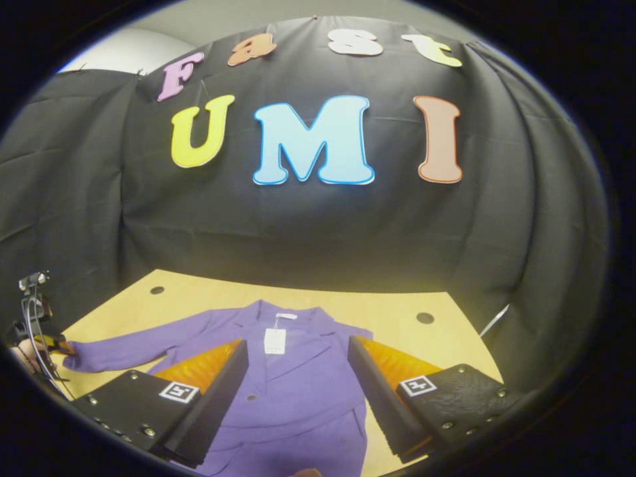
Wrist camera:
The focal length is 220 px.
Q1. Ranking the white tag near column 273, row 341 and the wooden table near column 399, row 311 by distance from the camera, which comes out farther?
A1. The wooden table.

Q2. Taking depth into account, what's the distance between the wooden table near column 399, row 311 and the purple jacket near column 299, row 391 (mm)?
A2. 372mm.

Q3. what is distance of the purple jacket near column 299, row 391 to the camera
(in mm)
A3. 279mm.

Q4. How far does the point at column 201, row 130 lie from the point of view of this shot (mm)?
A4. 569mm.

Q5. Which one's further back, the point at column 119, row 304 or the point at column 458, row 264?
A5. The point at column 458, row 264.

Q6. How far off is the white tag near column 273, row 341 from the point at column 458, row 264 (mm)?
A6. 621mm.

